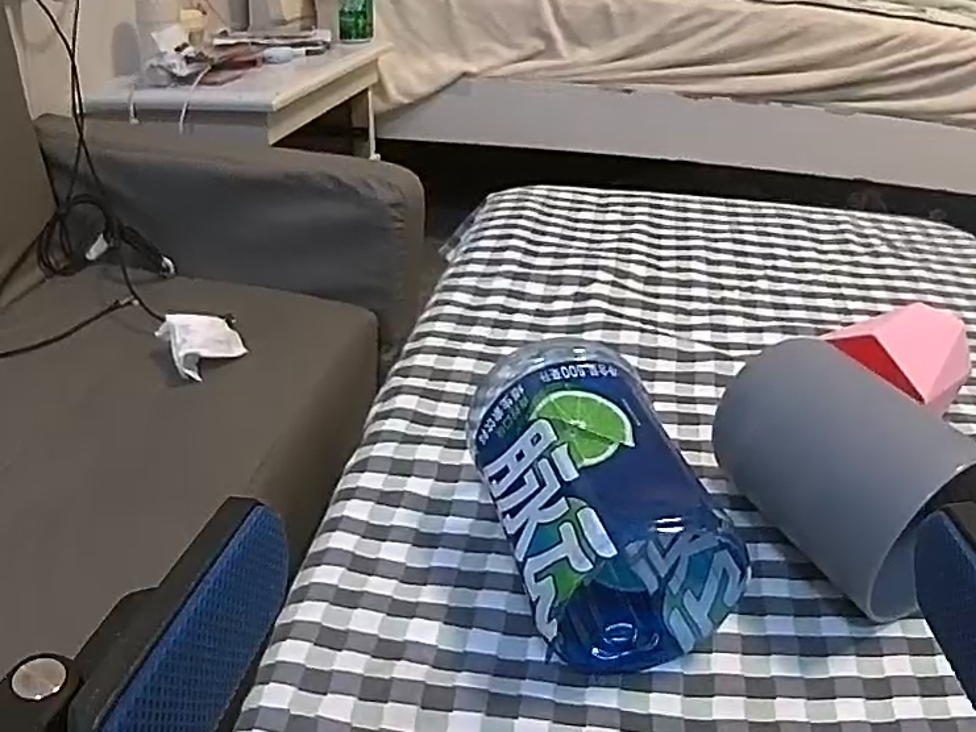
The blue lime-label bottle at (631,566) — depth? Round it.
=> Somewhere near 8 in.
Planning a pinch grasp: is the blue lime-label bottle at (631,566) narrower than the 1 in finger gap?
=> nope
